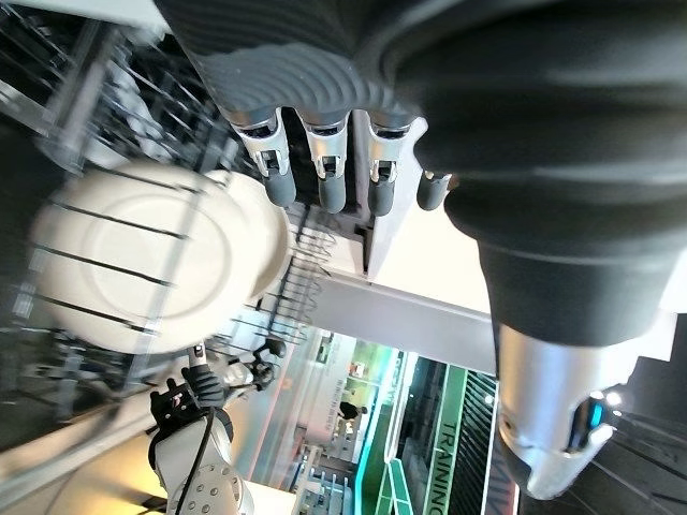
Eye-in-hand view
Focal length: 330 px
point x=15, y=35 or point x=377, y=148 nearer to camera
point x=377, y=148
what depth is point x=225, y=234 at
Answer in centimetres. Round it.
roughly 36 centimetres
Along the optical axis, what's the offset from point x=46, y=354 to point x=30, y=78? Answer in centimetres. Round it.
roughly -6 centimetres
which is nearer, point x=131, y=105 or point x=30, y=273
point x=30, y=273
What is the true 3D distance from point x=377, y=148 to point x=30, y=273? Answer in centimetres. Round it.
roughly 32 centimetres
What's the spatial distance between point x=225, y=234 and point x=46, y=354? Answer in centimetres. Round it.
roughly 20 centimetres
